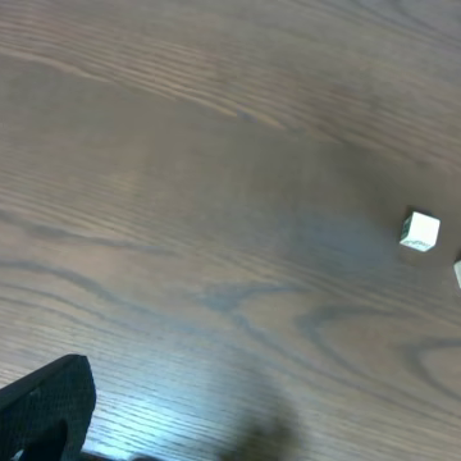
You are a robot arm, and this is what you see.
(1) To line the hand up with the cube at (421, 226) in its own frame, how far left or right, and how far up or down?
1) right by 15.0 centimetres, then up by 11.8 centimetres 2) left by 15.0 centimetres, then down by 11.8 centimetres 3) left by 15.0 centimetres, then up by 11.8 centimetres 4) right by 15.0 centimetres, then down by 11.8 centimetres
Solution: 4)
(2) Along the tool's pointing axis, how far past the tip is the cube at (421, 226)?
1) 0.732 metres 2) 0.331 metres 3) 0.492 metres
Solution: 2)
